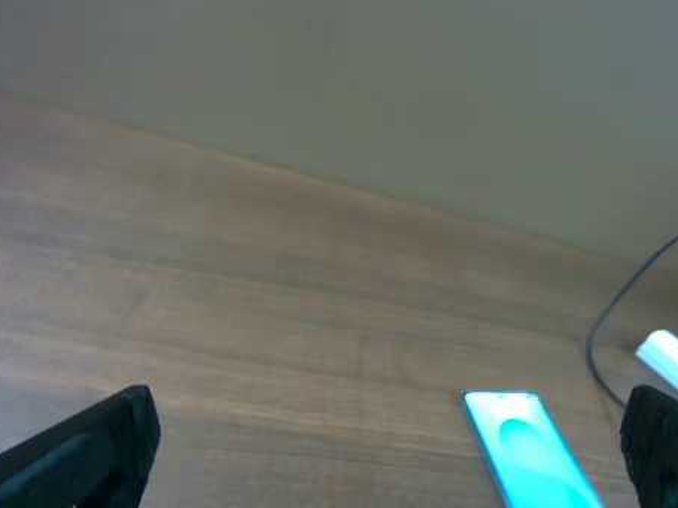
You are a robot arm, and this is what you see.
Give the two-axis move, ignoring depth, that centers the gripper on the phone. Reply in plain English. In the wrist camera view, aligning the jaws with the phone takes a move of 97 mm to the right and 213 mm down.
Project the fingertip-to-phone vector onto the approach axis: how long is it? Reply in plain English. In the pointing direction, the distance still to close between the jaws and the phone is 151 mm.
